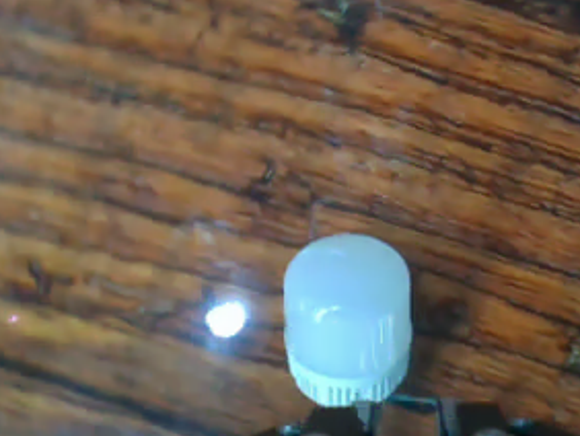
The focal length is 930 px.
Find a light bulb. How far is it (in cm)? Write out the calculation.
Pixel: (348, 276)
Edges: (284, 320), (410, 320)
Size in pixels = 410 − 284 = 126 px
Real size ≈ 4.7 cm
Distance from the camera = focal length × real size ÷ size in pixels = 930 × 4.7 ÷ 126 = 34.7 cm
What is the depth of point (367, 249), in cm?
35.4
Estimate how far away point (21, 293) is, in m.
0.397
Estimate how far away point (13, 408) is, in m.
0.416
